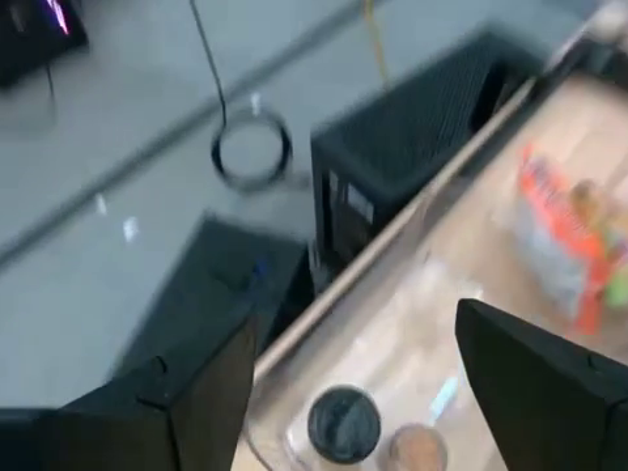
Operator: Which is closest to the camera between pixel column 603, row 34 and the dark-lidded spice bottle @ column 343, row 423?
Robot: the dark-lidded spice bottle @ column 343, row 423
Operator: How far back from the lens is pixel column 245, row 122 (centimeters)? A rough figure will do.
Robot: about 166 centimeters
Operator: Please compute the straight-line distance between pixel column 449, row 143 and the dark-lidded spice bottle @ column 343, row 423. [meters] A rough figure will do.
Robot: about 0.73 meters
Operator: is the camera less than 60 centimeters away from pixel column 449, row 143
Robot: no
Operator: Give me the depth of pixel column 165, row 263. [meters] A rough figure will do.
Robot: about 1.39 meters
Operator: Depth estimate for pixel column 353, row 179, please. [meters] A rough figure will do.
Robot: about 0.83 meters
